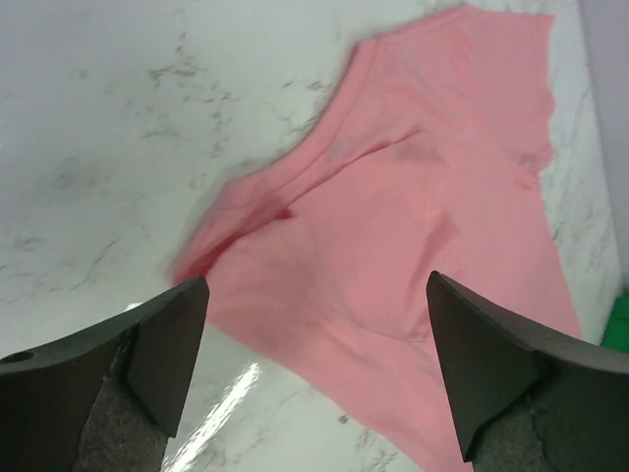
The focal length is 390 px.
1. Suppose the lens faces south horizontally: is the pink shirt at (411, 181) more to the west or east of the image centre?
West
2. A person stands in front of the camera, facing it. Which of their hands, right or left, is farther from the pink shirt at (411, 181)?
Right
